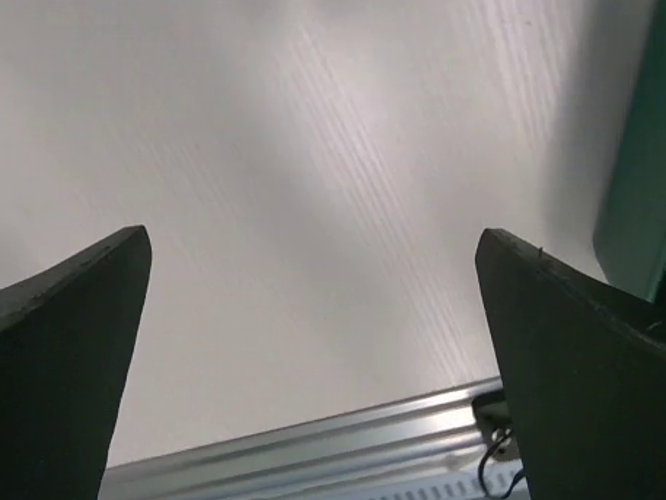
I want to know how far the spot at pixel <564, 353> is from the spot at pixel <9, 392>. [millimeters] 89 millimeters or so.
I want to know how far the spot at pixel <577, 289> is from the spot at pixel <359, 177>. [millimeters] 264 millimeters or so.
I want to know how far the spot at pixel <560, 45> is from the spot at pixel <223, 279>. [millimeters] 255 millimeters or so.
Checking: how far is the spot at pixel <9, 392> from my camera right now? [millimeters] The depth is 83 millimeters.
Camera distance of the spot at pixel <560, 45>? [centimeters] Depth: 30.9 centimeters.
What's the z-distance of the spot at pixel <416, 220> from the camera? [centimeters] Its depth is about 36.8 centimeters.
